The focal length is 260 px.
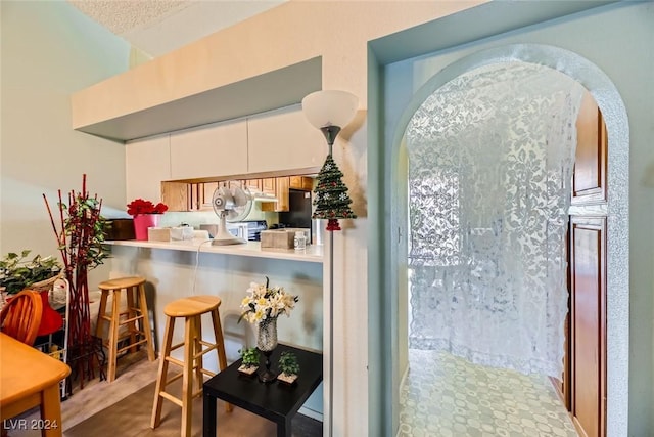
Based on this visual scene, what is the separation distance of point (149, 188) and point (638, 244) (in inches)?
118

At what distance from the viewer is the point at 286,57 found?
122cm

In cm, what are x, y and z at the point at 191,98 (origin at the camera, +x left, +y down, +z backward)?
(79, -69, -153)

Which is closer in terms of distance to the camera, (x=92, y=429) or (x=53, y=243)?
(x=92, y=429)

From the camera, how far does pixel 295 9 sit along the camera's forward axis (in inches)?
47.3

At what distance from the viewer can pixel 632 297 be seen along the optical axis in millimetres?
930

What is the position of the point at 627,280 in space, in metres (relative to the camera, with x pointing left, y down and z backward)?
(-1.08, 0.22, -0.94)

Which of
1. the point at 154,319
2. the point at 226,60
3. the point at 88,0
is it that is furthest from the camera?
the point at 154,319

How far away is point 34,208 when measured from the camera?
78.1 inches

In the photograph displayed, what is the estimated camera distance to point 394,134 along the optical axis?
4.10 ft

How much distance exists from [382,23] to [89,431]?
2632 mm

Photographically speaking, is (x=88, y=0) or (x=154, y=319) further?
(x=154, y=319)

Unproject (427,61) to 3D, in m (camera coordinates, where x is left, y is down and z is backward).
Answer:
(-0.45, -0.70, -1.17)

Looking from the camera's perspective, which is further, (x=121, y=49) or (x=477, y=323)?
(x=121, y=49)

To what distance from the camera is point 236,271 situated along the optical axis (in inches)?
76.8

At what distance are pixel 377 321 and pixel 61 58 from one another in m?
3.02

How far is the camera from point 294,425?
5.38 ft

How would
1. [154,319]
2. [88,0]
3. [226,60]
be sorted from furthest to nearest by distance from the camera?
[154,319] > [88,0] > [226,60]

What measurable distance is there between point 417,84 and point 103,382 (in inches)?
113

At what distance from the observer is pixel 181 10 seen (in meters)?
1.94

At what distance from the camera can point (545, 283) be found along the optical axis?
142 centimetres

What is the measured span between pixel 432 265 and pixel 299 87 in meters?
1.29

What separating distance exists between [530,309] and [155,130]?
9.41ft
